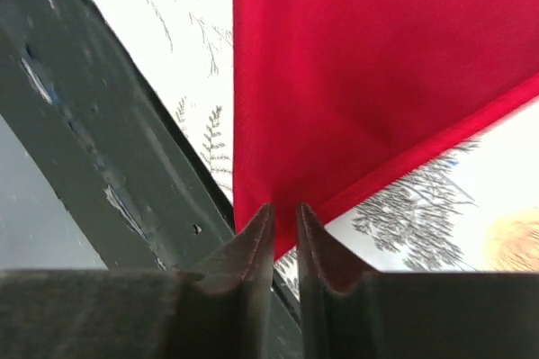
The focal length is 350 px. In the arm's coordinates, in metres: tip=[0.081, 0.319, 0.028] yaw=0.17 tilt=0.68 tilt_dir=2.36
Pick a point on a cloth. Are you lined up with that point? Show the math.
Cloth: pixel (379, 55)
Going straight down, the gripper lands at: (291, 206)
Offset right in the picture ≈ 0.032 m
Offset up in the picture ≈ 0.063 m
Picture right, in the arm's axes = (cos(yaw), sin(yaw)) = (cos(0.17), sin(0.17)) = (0.986, 0.169)
Picture up, in the arm's axes = (-sin(yaw), cos(yaw)) = (-0.169, 0.986)
Move = offset right × picture right + offset up × picture up = 0.032 × (0.986, 0.169) + 0.063 × (-0.169, 0.986) = (0.021, 0.068) m
Target = tip + move = (0.081, 0.319) + (0.021, 0.068) = (0.102, 0.387) m
Length of the move = √(0.021² + 0.068²) = 0.071 m
Lined up (within 0.02 m)? 0.071 ≥ 0.02, so no
